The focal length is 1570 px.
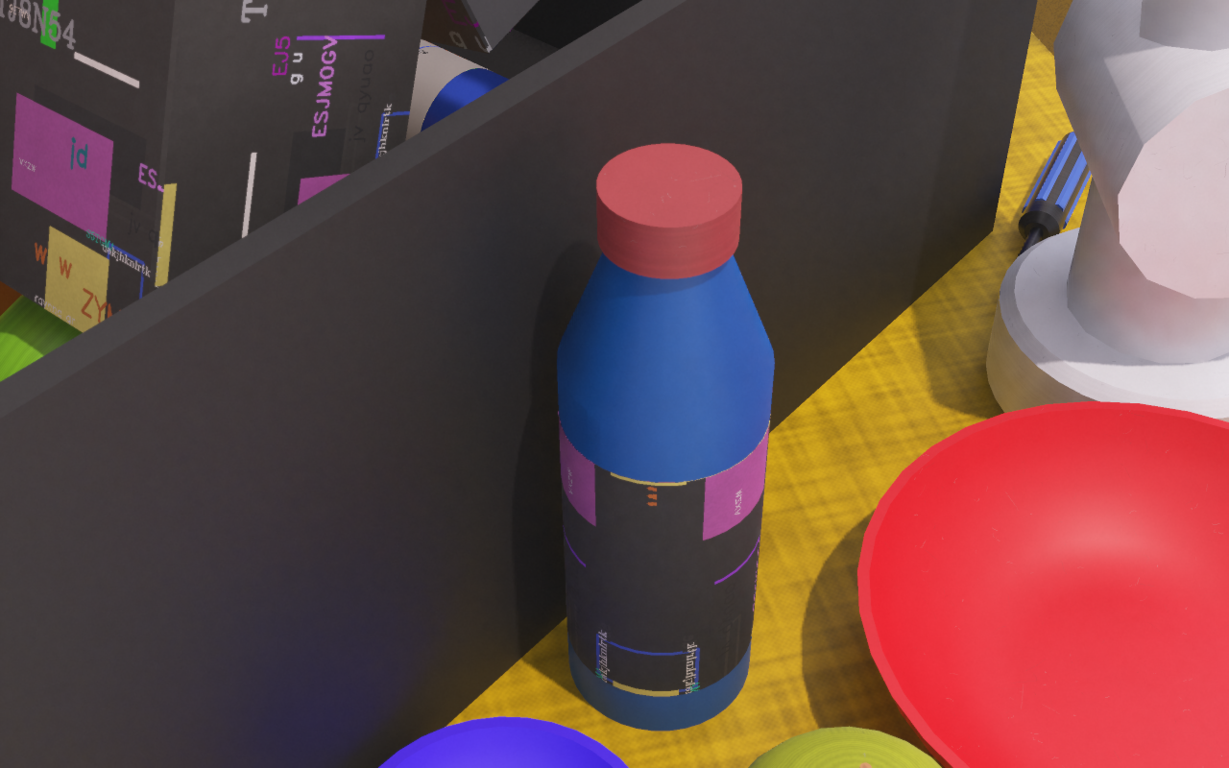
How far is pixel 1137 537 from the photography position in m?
0.445

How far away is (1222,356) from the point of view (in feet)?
1.519

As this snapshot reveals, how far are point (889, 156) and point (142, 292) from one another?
242 millimetres

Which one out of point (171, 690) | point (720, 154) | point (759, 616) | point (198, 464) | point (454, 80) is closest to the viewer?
point (198, 464)

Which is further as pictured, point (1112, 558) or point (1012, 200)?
point (1012, 200)

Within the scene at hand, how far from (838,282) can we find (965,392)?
2.36 inches

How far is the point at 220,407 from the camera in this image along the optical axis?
288 mm

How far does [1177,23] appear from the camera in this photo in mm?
402

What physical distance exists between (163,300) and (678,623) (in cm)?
16.0

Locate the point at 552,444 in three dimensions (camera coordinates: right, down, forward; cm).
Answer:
(-1.5, 1.5, 38.8)

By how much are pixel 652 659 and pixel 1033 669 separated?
107mm

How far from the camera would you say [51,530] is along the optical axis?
10.57 inches

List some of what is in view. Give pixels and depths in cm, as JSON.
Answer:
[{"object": "screwdriver", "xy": [1054, 193], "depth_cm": 55.9}]

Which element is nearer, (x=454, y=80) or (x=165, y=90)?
(x=165, y=90)

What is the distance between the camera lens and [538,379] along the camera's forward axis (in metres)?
0.370

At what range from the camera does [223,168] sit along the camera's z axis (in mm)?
313

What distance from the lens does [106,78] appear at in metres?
0.308

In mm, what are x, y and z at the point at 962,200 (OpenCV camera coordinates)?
(118, -62, 532)
